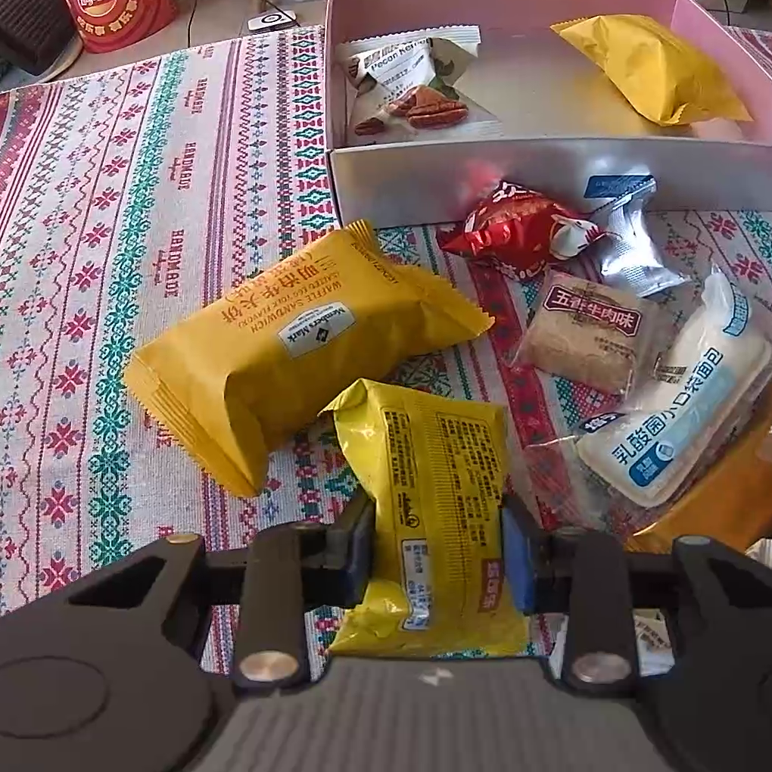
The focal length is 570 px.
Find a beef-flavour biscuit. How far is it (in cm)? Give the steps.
Position in the image: (586, 331)
Opposite edges: (534, 312), (655, 355)
Size in pixels = sqrt((655 - 534)**2 + (355 - 312)**2) = 128 px
Physical size ~ 4.8 cm
Distance = focal length * physical size / size in pixels = 570 * 4.8 / 128 = 21.4 cm
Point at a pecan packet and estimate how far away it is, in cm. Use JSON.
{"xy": [412, 85], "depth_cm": 23.6}
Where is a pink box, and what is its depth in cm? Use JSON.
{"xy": [574, 169], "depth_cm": 22.3}
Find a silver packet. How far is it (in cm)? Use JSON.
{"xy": [628, 238], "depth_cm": 21.6}
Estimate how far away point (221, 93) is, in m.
0.299
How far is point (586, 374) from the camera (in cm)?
19.9
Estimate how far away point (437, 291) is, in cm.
20.4
